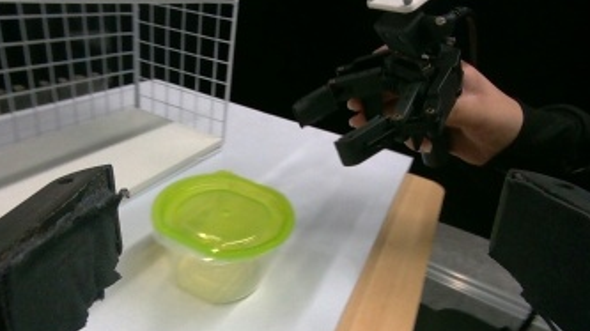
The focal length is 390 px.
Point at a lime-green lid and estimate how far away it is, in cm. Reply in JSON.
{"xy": [225, 216], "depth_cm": 28.9}
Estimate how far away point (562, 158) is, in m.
0.311
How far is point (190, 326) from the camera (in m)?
0.265
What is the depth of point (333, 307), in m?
0.300
